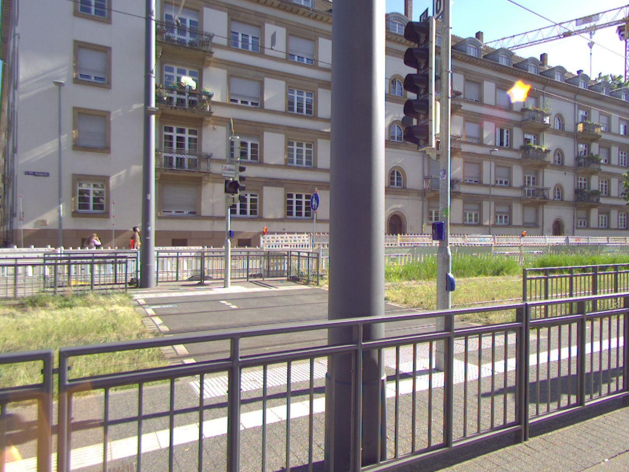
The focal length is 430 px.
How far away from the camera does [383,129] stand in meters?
2.46

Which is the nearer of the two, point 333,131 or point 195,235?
point 333,131

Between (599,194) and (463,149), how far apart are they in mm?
19476

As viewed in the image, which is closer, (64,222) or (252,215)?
(64,222)

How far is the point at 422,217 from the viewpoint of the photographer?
31716 millimetres

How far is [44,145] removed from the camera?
69.4 feet

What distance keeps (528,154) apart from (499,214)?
5623mm

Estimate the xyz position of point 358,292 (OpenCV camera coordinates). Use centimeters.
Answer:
(110, 136, 1069)

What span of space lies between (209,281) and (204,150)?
13256 mm

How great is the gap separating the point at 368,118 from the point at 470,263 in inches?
585

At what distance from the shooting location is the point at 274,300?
957 cm

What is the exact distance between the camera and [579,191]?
133ft

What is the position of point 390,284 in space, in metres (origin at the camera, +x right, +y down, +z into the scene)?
(2.16, 1.31, 11.99)

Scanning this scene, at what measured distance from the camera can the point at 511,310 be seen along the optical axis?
7610mm

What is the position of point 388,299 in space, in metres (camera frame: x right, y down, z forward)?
(1.66, 1.36, 9.52)

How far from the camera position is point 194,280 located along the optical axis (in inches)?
517

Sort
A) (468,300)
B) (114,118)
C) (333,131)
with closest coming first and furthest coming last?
(333,131), (468,300), (114,118)

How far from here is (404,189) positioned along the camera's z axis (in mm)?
30833

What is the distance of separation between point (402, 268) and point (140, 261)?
28.2 feet

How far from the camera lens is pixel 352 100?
2478 millimetres

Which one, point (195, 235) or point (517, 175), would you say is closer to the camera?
point (195, 235)

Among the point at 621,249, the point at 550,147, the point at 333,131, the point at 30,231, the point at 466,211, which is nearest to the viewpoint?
the point at 333,131

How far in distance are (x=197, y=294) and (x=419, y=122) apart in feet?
23.6
